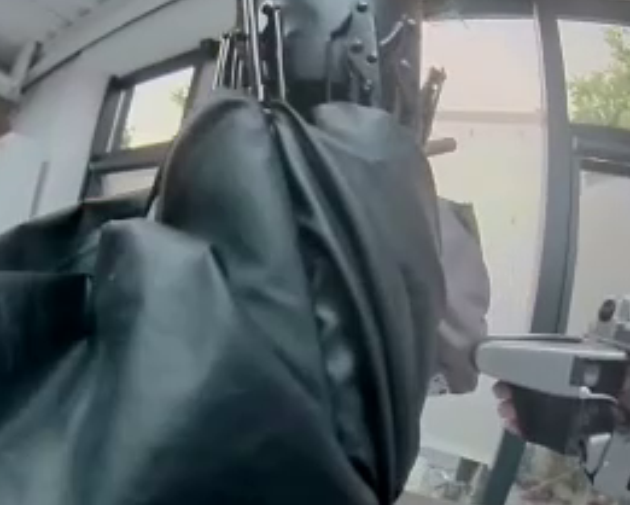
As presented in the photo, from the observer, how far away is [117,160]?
218.4cm

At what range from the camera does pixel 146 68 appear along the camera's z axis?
2341 millimetres

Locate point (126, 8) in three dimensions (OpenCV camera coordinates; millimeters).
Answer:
(-1032, -1516, 1837)

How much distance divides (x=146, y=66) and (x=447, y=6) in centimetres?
194.3

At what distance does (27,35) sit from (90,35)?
837 mm

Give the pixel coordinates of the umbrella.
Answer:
[182,397]

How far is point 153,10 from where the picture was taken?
73.29 inches

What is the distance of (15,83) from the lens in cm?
230.9

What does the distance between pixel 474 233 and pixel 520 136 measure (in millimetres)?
1217

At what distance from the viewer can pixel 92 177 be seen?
231.8 centimetres

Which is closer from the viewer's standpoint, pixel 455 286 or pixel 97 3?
pixel 455 286

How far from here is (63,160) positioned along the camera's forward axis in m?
2.128

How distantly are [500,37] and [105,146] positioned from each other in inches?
96.80

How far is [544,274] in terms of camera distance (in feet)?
3.681

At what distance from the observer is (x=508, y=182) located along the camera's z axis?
1.322m

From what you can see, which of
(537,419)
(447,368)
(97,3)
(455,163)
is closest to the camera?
(537,419)

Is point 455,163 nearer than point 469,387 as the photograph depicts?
No

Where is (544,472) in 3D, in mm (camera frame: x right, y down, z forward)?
(829, 708, 1069)
